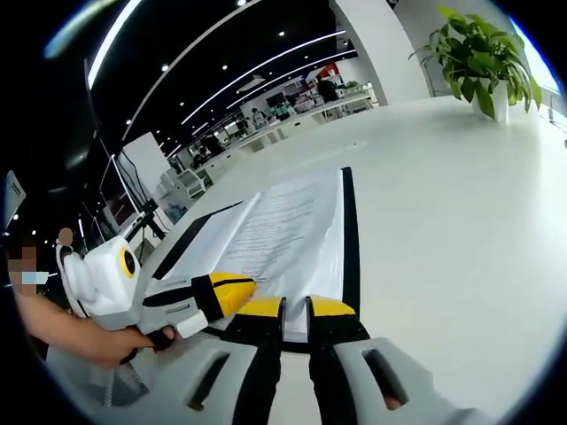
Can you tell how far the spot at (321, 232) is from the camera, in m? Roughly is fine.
approximately 0.22 metres
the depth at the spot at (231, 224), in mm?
approximately 355 millimetres
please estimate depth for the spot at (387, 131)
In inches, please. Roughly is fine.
approximately 17 inches
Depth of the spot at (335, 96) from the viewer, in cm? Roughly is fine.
approximately 372 centimetres
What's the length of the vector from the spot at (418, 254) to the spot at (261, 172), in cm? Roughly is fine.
approximately 57 centimetres
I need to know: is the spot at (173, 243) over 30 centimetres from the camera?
yes
